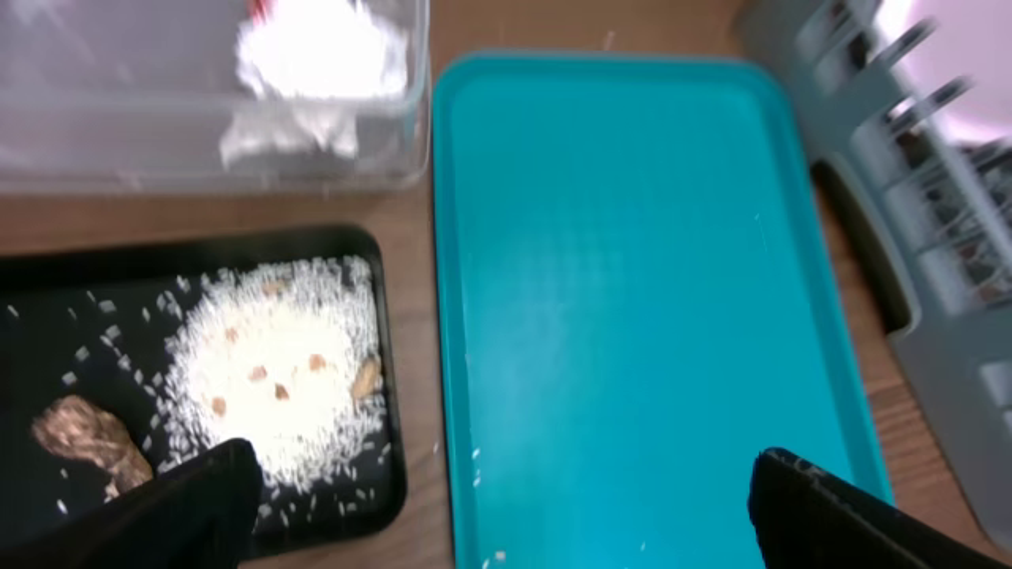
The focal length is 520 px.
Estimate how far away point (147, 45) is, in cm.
38.0
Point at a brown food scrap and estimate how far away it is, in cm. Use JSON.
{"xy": [364, 386], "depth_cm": 33.0}
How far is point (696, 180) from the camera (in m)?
0.418
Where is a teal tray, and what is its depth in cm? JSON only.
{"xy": [649, 357], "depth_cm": 36.9}
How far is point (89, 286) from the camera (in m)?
0.324
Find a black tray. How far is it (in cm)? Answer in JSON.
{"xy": [48, 283], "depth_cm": 31.5}
